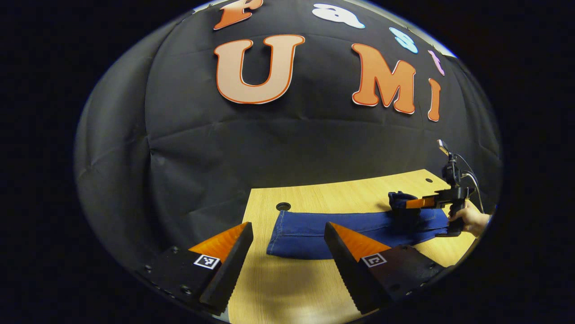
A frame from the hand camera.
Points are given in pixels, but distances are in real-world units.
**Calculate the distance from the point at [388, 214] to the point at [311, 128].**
Just about 46.6 centimetres.

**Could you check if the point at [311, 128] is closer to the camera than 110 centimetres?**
yes

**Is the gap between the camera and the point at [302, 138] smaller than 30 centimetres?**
no

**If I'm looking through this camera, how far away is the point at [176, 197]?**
I'd say 45.0 centimetres.

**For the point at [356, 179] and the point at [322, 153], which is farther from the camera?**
The point at [356, 179] lies farther out.

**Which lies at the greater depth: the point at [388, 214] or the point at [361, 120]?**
The farther one is the point at [361, 120].

